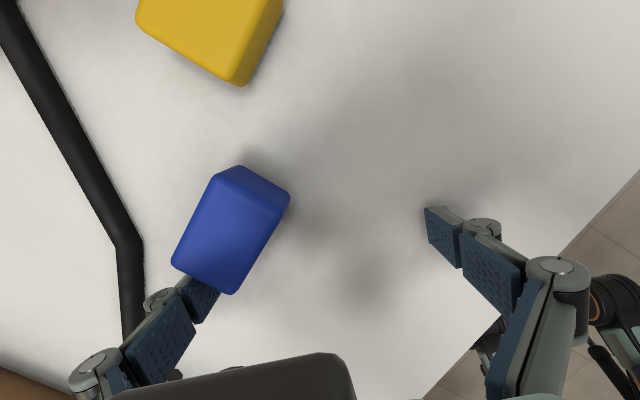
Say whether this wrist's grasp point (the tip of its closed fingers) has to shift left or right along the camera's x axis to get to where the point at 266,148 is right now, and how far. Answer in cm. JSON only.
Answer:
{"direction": "left", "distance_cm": 3.2}

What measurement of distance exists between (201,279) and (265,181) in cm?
6.4

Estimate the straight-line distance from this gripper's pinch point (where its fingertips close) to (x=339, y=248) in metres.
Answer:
0.01

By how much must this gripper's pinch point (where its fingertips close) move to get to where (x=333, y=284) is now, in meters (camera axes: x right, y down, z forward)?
(0.010, 0.027, 0.014)

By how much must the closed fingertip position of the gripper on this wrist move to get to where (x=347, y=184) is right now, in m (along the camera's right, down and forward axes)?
(0.017, -0.042, -0.006)

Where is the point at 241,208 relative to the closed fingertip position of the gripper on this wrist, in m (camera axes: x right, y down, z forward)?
(-0.038, -0.028, -0.042)

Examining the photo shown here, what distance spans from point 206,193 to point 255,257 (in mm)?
41

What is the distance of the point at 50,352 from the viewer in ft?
0.67

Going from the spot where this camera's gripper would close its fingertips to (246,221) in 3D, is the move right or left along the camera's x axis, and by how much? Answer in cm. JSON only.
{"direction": "left", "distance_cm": 3.6}

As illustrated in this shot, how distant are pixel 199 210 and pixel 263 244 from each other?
0.04m

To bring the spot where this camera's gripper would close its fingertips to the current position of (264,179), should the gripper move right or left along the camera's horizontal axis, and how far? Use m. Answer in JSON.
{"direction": "left", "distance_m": 0.033}

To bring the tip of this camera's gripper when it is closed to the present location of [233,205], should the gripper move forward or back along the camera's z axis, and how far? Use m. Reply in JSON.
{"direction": "back", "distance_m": 0.043}

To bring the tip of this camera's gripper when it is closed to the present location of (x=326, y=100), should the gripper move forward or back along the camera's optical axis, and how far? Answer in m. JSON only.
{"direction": "back", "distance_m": 0.019}

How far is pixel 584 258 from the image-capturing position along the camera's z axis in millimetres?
992

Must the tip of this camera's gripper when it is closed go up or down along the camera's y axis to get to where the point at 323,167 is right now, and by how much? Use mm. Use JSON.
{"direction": "up", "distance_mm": 52}

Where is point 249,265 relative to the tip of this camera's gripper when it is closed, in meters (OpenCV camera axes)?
(-0.037, 0.002, -0.033)

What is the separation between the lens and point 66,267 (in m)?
0.18

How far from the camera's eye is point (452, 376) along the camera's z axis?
1160mm

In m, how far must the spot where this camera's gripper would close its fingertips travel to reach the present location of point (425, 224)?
0.07

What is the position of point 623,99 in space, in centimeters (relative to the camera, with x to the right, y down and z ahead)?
(17.2, -5.7, 14.7)
